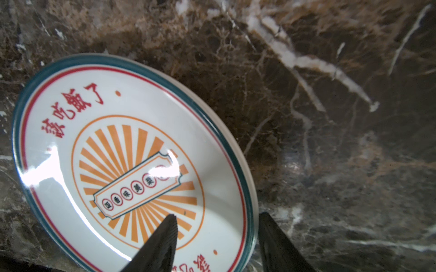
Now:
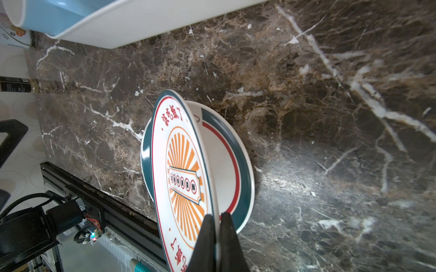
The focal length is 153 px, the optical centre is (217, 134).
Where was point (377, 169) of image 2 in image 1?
[297, 142]
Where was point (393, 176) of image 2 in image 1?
[315, 147]
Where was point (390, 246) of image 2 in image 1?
[322, 231]
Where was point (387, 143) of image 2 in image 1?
[303, 103]
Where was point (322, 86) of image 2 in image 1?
[211, 30]
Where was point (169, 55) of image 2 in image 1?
out of view
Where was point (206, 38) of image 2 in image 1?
out of view
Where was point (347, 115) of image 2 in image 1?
[251, 72]
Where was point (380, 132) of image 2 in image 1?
[293, 89]
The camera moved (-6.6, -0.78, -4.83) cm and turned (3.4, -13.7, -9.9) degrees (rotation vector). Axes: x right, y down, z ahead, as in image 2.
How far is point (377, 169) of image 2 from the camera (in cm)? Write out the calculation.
Same point in image 1: (297, 142)
Lens distortion: small
Without the rotation = (297, 142) rotated by (-3.4, 13.7, 9.9) degrees = (348, 173)
Disparity in x = 348 - 377 = -29 px
Pixels from centre = 348 - 217 = 131 px
Depth = (focal length * move right - pixels from centre * move ahead) / disparity = (153 * (-6.6) - 131 * (-4.83)) / (-29) = (-1009.8 - (-632.73)) / (-29) = -377.07 / (-29) = 13.0 cm
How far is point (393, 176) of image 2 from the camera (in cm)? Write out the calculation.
Same point in image 1: (315, 147)
Lens distortion: small
Without the rotation = (315, 147) rotated by (-3.4, 13.7, 9.9) degrees = (373, 184)
Disparity in x = 373 - 393 = -20 px
Pixels from centre = 373 - 217 = 156 px
Depth = (focal length * move right - pixels from centre * move ahead) / disparity = (153 * (-6.6) - 156 * (-4.83)) / (-20) = (-1009.8 - (-753.48)) / (-20) = -256.32 / (-20) = 12.8 cm
